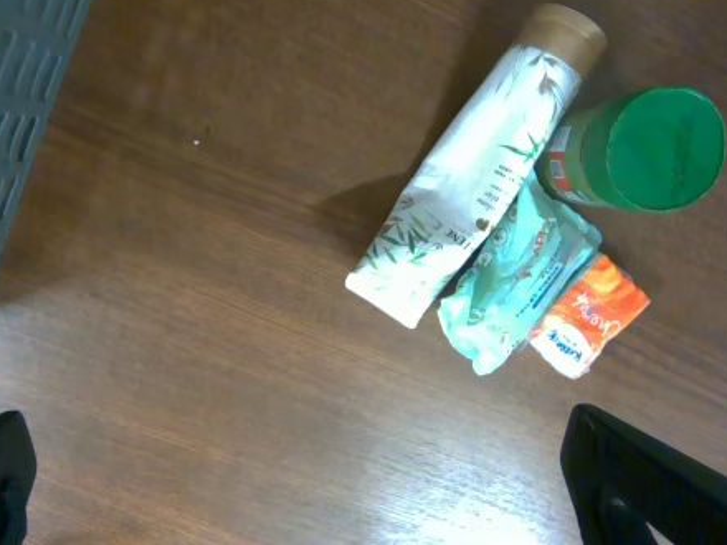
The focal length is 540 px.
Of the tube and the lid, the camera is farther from the tube.
